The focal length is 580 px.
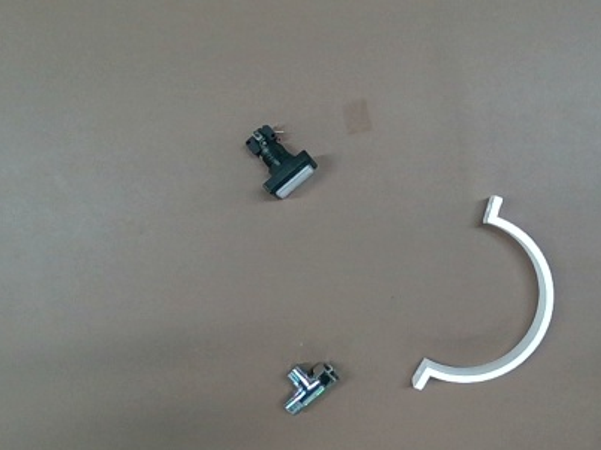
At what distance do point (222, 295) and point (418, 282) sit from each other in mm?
189

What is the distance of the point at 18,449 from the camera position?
1.934 ft

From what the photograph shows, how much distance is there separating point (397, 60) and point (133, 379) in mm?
400

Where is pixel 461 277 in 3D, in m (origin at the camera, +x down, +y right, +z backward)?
(0.050, 0.153, -0.539)

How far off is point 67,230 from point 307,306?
0.25 m

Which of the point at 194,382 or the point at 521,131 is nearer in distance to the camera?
the point at 521,131

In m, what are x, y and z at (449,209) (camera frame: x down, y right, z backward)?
(-0.014, 0.141, -0.540)

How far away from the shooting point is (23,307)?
0.59 m

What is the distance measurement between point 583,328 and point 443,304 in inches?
5.33

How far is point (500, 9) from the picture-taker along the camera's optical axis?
53.5cm

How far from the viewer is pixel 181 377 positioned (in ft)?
1.87

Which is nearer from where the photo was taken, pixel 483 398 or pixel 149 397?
pixel 483 398

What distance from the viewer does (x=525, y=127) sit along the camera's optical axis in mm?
532

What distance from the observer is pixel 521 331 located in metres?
0.53

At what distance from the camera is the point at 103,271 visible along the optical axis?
1.895 feet

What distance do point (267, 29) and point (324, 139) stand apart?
0.375ft

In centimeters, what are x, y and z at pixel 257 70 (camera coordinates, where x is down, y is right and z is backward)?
(-14.3, -3.9, -56.0)

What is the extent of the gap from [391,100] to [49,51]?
32.9cm

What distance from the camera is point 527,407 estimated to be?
0.53 metres

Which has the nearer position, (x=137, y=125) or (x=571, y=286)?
(x=571, y=286)

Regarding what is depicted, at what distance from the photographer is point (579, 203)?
52.7 centimetres
